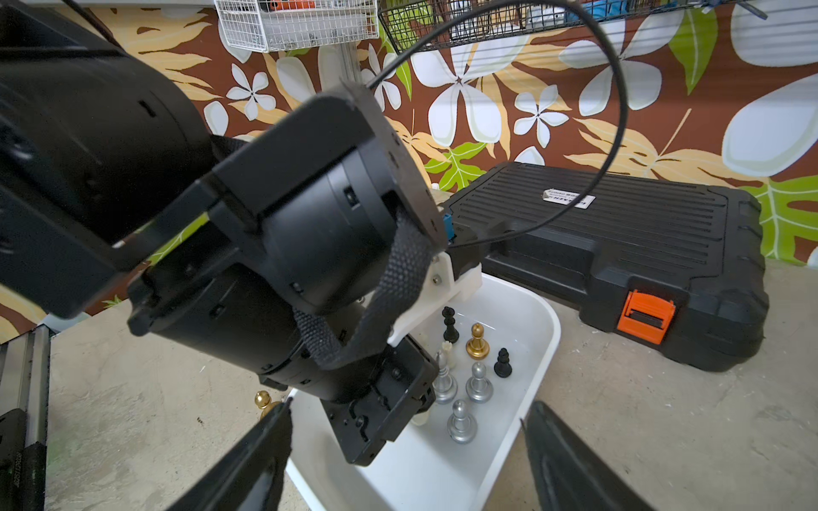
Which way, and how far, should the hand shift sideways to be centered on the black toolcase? The left/right gap between the gripper fingers and the black toolcase measures 25cm to the right.
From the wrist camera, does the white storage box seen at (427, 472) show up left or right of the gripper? To bring the tool in line with the white storage box seen at (427, 472), nudge it right.
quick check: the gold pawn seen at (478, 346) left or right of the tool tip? To center on the gold pawn seen at (478, 346), the arm must translate right.
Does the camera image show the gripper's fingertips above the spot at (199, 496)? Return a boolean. True.
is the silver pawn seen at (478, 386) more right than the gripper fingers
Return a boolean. true
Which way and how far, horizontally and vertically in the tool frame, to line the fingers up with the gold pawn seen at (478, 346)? The in-plane displacement from the gripper axis to the gold pawn seen at (478, 346) amounts to 8cm to the right and 14cm down.
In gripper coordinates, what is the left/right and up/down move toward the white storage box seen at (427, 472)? The sideways and vertical offset from the gripper's axis to the white storage box seen at (427, 472) is 2cm to the right and 17cm down.
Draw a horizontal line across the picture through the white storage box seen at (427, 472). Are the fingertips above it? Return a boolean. True.
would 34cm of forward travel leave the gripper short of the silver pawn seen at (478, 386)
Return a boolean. false
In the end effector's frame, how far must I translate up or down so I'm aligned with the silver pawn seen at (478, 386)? For the arm to point straight at the silver pawn seen at (478, 386), its up/down shift in gripper coordinates is 14cm down.
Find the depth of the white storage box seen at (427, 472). In this image, the depth of the white storage box seen at (427, 472) is roughly 24cm.
